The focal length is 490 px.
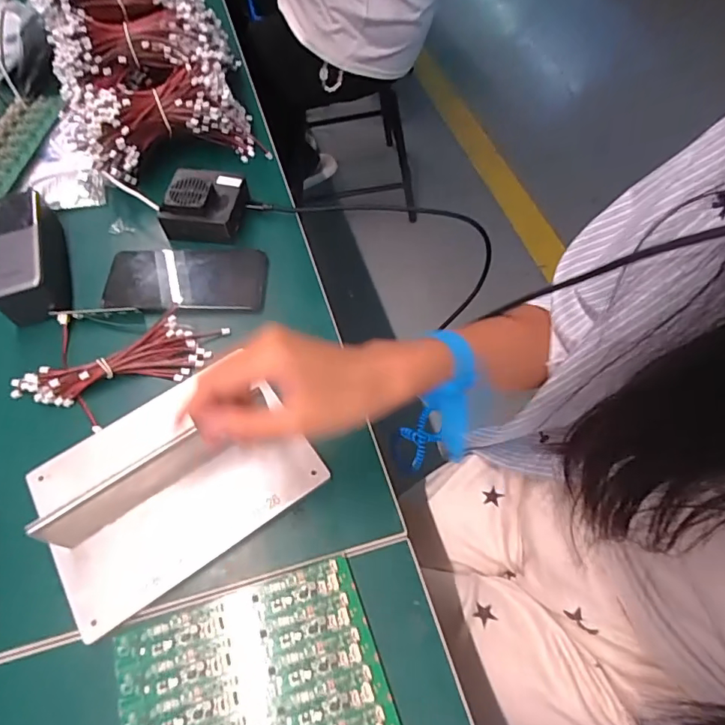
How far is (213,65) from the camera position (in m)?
0.497

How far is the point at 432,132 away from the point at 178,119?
119.3 cm

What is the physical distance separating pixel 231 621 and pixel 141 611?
0.064 meters

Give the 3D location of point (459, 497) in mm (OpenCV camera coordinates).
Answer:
(97, 140, 525)

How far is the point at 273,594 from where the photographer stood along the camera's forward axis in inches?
13.33

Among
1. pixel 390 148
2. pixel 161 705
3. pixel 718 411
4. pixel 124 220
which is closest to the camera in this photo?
pixel 718 411

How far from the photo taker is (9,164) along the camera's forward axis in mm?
504

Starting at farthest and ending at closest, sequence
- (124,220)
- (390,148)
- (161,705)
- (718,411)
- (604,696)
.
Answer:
(390,148)
(124,220)
(604,696)
(161,705)
(718,411)

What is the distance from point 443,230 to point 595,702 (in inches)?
45.49

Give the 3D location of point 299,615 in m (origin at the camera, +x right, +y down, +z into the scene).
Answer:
(-0.045, 0.171, 0.333)

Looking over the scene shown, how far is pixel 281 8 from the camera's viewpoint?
2.996ft

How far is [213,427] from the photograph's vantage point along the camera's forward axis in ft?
0.907

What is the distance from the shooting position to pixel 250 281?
46.0 cm

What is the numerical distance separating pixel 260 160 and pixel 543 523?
479 mm

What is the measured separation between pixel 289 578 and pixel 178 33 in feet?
1.813

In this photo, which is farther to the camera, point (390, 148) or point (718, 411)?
point (390, 148)

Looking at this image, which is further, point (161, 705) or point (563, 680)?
point (563, 680)

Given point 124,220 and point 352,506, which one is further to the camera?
point 124,220

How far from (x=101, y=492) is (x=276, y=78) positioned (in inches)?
35.24

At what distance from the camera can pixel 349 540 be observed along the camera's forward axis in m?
0.363

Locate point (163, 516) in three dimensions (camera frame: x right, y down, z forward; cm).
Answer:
(-15.2, 11.6, 36.0)

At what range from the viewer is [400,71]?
977 millimetres

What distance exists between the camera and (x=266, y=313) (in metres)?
0.454
